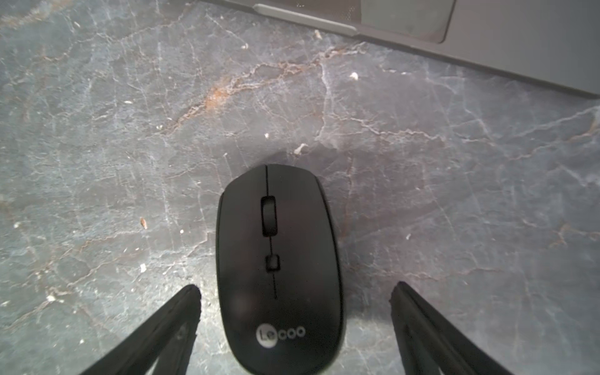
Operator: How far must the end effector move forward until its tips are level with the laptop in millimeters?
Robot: 65 mm
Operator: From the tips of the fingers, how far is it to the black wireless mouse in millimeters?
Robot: 20 mm
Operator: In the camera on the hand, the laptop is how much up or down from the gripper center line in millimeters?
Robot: 101 mm up
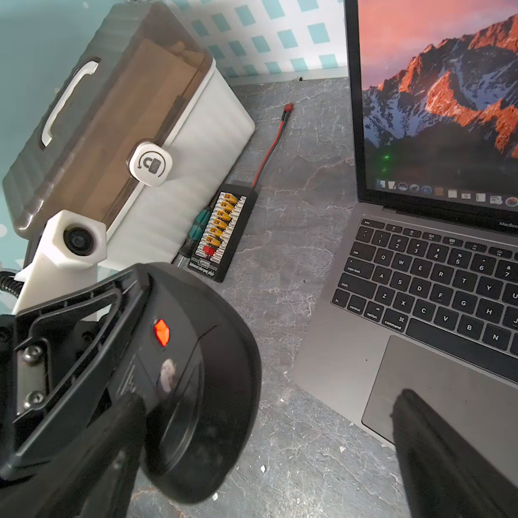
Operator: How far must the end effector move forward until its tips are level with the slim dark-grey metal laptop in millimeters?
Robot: 155 mm
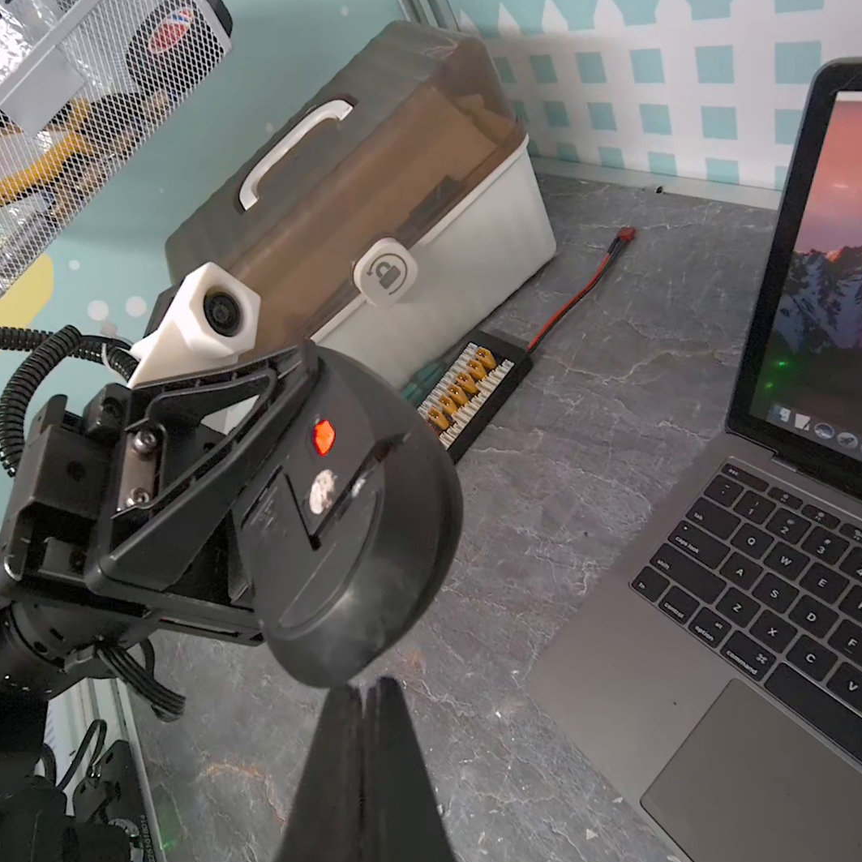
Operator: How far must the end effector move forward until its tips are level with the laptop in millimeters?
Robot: 137 mm
